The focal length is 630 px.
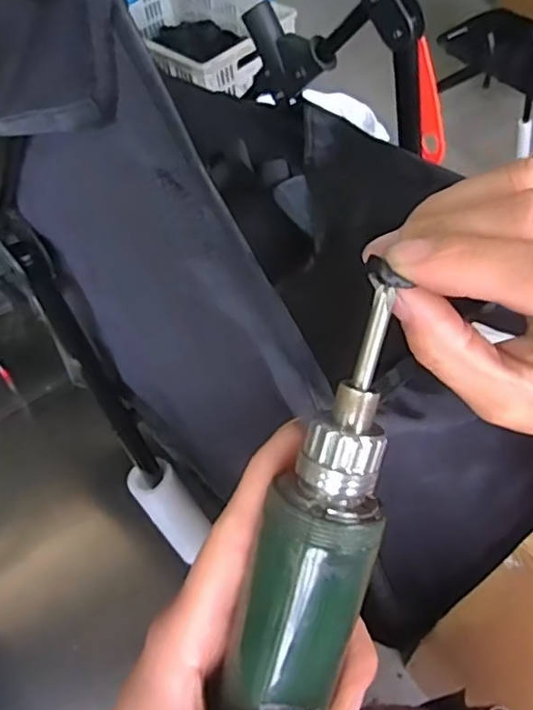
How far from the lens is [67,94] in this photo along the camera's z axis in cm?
22.8

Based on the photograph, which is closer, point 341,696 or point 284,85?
point 341,696

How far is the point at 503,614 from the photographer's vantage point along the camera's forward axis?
77.9 centimetres

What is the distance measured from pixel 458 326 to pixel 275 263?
1.217 feet

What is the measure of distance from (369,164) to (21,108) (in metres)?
0.433

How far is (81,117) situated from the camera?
23.7 cm

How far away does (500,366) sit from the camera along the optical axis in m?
0.199

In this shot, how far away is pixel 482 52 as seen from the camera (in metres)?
2.120

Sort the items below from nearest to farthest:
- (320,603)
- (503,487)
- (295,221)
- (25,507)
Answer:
(320,603), (503,487), (295,221), (25,507)

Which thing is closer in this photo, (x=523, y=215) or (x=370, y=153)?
(x=523, y=215)

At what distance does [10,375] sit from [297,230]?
0.604 meters

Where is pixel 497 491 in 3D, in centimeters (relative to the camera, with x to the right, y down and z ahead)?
(13.6, 8.1, 36.1)

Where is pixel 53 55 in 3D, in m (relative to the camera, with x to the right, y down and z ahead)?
(-0.069, -0.096, 0.214)

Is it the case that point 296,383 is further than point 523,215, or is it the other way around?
point 296,383

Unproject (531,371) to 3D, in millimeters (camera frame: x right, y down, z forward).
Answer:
(84, 6, 197)

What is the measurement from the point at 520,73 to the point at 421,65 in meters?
1.707

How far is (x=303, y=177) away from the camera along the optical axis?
0.615m

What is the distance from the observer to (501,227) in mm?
168

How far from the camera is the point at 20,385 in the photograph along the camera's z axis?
995 millimetres

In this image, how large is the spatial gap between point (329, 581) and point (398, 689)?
4.273 ft

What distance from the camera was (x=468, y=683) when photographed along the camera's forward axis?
3.169 feet

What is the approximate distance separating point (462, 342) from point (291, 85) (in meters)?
0.556

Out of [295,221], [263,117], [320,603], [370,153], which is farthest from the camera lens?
[263,117]
